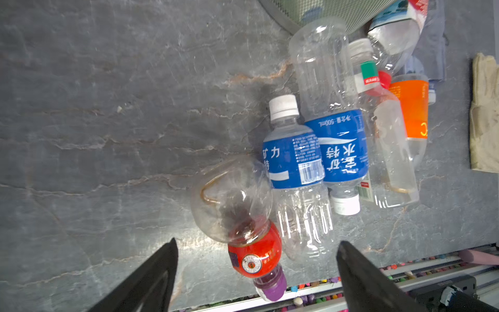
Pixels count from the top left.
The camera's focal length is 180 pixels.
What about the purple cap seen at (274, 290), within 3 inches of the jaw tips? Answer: nope
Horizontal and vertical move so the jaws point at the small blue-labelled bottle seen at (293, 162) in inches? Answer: In the wrist camera view, aligning the jaws with the small blue-labelled bottle seen at (293, 162) takes a move of 1.6 inches right and 0.2 inches up.
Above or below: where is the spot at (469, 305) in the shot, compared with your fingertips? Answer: In the shot, the spot at (469, 305) is below the fingertips.
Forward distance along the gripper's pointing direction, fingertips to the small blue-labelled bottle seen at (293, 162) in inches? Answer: To be level with the small blue-labelled bottle seen at (293, 162), the gripper must still advance 3.3 inches.
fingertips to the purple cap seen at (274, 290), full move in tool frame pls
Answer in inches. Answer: The fingertips will meet the purple cap seen at (274, 290) after a gripper-frame move of 0.9 inches right, 4.2 inches down and 1.5 inches forward.
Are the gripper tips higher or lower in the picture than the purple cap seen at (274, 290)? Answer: The gripper tips are higher in the picture.
